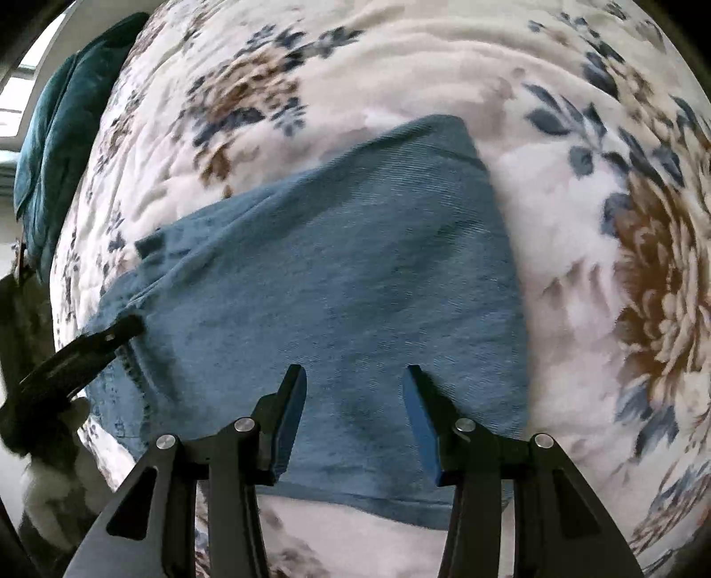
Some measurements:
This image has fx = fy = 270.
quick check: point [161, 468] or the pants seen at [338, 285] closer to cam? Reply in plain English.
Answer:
I'd say point [161, 468].
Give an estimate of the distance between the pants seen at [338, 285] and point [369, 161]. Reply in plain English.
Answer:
That's roughly 2.7 inches.
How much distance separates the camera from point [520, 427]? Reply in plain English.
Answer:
Approximately 4.0 inches.
